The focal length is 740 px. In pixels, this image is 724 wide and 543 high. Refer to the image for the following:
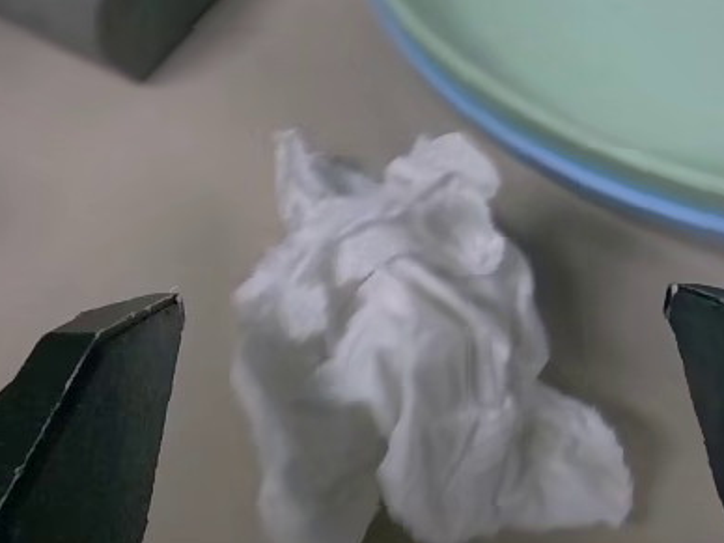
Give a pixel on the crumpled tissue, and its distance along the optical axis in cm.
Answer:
(405, 344), 10.4 cm

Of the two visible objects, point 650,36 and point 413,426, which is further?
point 650,36

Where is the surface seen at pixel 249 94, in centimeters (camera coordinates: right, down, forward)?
(-2.7, -4.2, 17.2)

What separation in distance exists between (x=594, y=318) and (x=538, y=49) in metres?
0.06

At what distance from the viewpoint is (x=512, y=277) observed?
0.371ft

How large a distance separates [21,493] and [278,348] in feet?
0.14

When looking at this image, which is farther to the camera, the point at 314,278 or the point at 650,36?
the point at 650,36

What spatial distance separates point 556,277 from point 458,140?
3.9cm

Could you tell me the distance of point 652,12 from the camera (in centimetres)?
16.4

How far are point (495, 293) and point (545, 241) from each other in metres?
0.04

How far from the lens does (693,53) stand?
158 millimetres

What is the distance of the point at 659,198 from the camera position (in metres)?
0.12

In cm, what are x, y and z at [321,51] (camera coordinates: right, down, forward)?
(-1.0, -5.3, 17.4)

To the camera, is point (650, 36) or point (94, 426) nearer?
point (94, 426)

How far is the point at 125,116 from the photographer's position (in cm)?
17.3

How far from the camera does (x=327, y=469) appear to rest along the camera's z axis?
0.10 metres

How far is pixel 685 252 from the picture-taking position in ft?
0.45

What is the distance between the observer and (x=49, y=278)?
154 millimetres
